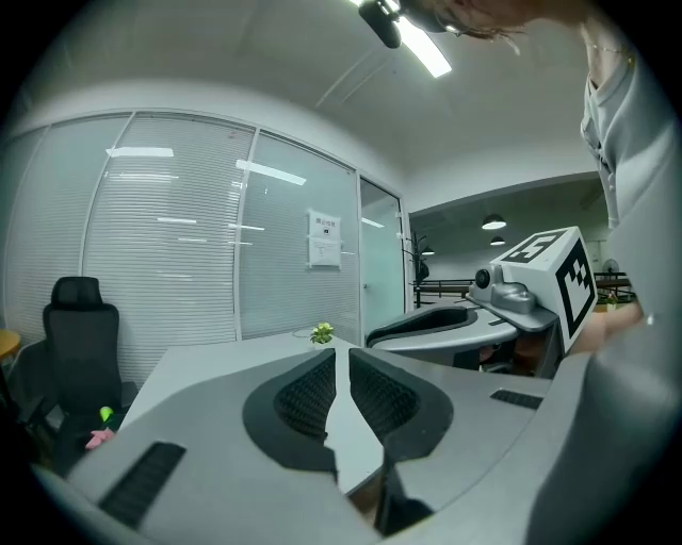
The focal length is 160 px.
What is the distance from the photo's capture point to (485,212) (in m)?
2.320

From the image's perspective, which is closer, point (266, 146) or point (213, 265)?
point (213, 265)

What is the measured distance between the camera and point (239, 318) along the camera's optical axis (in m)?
0.885

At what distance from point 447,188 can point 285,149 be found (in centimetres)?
204.4

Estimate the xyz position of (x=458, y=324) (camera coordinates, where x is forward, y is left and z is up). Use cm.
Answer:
(10.3, -8.8, -3.9)

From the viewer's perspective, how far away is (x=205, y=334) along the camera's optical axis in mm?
757

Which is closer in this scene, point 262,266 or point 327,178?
point 262,266

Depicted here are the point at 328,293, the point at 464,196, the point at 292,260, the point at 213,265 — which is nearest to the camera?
the point at 213,265

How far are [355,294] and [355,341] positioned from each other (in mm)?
466

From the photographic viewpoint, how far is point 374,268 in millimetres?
1778

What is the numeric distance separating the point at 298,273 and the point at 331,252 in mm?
346

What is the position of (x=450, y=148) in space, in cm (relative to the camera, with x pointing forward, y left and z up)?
(170.7, -155.7, 178.2)

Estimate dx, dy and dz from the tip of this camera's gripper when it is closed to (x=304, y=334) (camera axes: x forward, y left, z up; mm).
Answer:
(938, 266, -378)

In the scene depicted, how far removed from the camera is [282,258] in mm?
1109

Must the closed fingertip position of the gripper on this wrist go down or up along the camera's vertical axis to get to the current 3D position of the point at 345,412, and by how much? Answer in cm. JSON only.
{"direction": "down", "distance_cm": 35.5}

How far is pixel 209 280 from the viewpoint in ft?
2.632

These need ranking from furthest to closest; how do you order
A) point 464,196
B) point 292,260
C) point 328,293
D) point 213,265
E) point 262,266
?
point 464,196 → point 328,293 → point 292,260 → point 262,266 → point 213,265

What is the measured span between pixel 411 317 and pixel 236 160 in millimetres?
1389

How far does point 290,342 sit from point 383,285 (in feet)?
4.206

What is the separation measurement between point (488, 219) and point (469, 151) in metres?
1.611

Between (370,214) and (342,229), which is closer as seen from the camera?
(342,229)

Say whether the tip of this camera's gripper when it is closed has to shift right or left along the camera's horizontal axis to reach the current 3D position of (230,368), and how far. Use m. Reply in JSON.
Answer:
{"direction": "left", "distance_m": 0.487}

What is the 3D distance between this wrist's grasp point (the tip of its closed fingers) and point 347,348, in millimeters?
794

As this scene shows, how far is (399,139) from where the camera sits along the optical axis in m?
2.357

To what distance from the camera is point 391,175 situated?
2.071 m

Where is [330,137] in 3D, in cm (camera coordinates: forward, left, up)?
(142.7, 11.7, 144.3)

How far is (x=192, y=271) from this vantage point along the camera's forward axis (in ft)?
2.424
